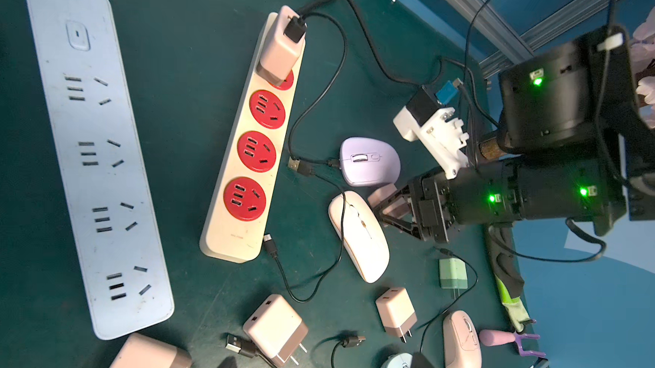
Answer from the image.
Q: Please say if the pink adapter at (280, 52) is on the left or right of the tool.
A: left
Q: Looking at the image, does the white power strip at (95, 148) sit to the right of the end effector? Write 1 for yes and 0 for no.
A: 0
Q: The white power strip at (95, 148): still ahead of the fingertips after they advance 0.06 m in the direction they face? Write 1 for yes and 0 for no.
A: 1
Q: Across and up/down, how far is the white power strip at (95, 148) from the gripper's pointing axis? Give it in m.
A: left: 0.150 m, up: 0.052 m
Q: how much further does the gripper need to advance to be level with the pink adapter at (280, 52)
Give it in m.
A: about 0.189 m
